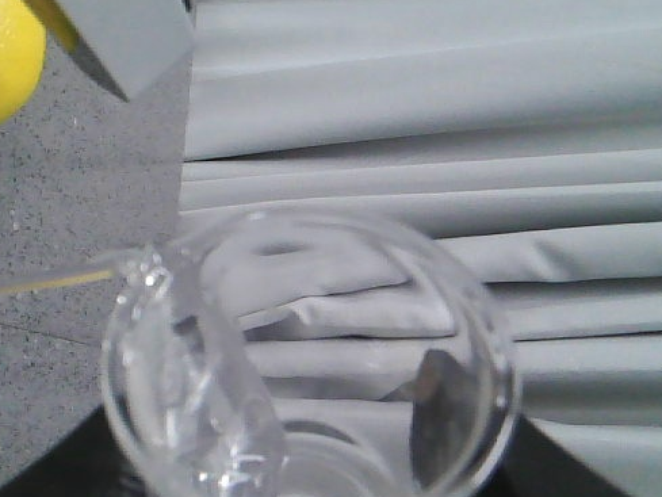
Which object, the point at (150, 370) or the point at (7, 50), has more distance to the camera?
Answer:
point at (7, 50)
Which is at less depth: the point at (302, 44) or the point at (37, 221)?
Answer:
point at (37, 221)
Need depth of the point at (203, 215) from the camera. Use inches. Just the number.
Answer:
25.4
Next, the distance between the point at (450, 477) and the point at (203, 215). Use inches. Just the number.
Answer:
22.3
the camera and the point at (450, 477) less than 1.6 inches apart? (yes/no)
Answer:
No.
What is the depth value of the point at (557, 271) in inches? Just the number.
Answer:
22.5
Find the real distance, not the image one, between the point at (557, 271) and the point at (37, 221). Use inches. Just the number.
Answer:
16.2
